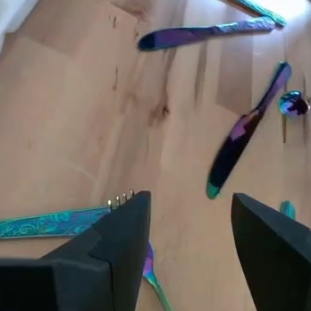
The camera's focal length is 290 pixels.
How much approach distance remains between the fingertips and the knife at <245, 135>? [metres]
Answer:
~0.181 m
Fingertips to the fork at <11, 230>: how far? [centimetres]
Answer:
~11.7 cm
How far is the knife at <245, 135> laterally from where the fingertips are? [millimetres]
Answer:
68 mm to the right
